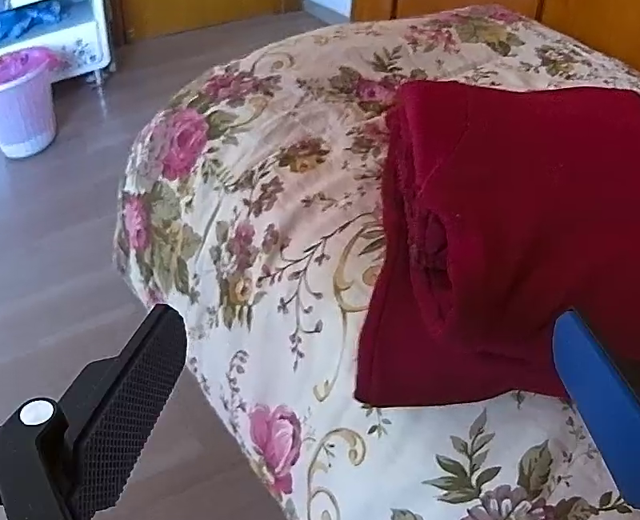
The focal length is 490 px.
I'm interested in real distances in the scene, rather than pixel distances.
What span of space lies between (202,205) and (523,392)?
262mm

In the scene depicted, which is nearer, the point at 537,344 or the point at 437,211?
the point at 537,344

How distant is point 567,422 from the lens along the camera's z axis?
0.204 m

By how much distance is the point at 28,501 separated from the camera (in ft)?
0.185

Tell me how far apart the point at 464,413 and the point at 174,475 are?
0.642m

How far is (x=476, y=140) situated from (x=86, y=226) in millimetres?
1076

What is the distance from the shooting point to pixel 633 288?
0.568ft

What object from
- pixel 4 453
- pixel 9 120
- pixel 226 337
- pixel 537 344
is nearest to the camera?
pixel 4 453

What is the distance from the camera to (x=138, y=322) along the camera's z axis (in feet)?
3.020

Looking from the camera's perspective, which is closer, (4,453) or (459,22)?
(4,453)

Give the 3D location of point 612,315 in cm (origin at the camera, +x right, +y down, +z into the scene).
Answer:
(11.2, 2.6, 16.8)

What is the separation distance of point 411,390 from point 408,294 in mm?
46

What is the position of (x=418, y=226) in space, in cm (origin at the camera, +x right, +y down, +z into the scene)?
(4.4, -1.5, 21.8)

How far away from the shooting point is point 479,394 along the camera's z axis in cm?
21.1

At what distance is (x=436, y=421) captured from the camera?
8.88 inches

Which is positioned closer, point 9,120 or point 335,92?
point 335,92

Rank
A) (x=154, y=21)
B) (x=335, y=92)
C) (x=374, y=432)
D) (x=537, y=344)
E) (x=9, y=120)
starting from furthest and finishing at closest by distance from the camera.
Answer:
1. (x=154, y=21)
2. (x=9, y=120)
3. (x=335, y=92)
4. (x=374, y=432)
5. (x=537, y=344)

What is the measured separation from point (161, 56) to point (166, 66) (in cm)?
11.9

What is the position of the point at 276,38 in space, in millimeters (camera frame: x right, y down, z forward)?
(-201, -929, 1946)

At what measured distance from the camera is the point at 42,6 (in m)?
1.359

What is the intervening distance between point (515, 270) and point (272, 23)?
2.210 meters

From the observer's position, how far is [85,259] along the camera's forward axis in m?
1.026

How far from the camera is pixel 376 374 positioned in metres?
0.216
